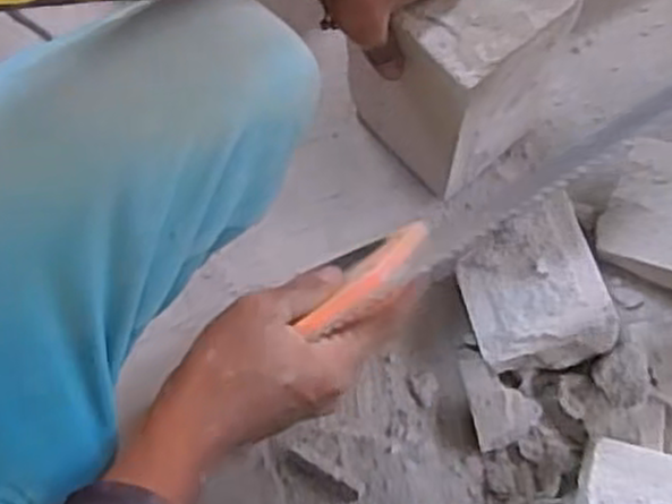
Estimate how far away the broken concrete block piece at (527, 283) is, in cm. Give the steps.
Edges: (509, 221), (570, 367)
Actual span ≈ 11.8 cm
Span in pixels = √((570 − 509)² + (367 − 221)²) = 158 px
Focal length ≈ 900 px
Depth = focal length × actual span / span in pixels = 900 × 11.8 / 158 = 67.2 cm
